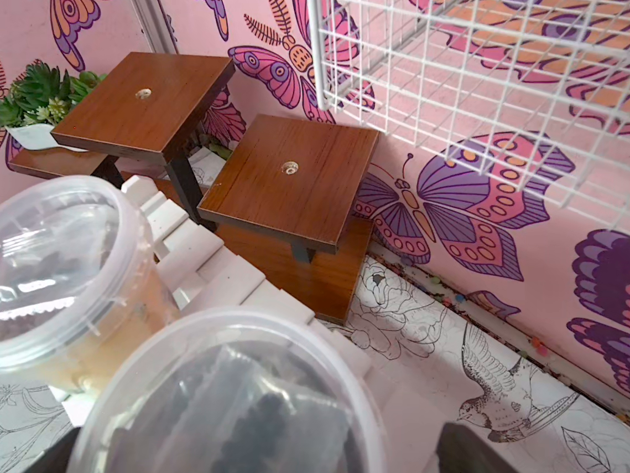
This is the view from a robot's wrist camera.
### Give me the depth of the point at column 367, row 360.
~15.3 centimeters

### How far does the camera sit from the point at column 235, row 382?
~8.6 centimeters

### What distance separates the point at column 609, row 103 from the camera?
~28.0 centimeters

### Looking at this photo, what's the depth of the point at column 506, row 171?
~35.9 centimeters

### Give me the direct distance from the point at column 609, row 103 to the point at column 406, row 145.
~17.0 centimeters

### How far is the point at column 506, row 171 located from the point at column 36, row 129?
~53.6 centimeters

